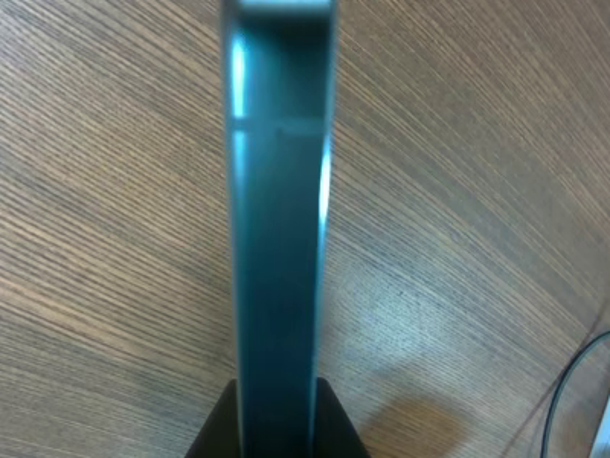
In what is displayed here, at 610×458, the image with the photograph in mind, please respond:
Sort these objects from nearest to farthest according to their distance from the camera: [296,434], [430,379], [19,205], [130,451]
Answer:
1. [296,434]
2. [19,205]
3. [130,451]
4. [430,379]

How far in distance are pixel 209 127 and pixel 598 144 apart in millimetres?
246

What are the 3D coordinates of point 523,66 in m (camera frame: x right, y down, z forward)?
(0.118, -0.088, 0.272)

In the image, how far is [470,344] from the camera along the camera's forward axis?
0.315 metres

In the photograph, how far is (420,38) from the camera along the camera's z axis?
241 mm

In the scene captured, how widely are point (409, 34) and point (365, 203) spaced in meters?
0.083

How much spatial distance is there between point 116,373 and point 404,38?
20.6cm

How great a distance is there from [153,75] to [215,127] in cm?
3.3

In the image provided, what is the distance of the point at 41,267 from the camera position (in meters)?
0.195

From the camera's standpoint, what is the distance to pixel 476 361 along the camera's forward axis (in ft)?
1.057

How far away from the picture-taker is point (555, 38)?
0.276 m

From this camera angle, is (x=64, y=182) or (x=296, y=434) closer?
(x=296, y=434)

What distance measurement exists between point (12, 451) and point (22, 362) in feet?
0.142

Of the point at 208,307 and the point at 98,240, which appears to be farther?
the point at 208,307

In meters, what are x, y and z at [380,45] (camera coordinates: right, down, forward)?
(0.035, -0.086, 0.233)

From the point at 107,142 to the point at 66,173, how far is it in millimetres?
20

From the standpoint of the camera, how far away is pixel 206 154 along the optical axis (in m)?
0.212

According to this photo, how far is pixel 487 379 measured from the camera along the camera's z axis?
1.088 feet

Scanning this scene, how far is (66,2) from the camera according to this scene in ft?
0.573

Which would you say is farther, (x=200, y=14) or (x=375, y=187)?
(x=375, y=187)

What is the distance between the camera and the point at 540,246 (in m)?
0.318

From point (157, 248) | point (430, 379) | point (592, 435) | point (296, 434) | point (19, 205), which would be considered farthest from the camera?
point (592, 435)

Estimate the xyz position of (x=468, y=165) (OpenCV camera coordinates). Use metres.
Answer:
(0.089, -0.035, 0.275)
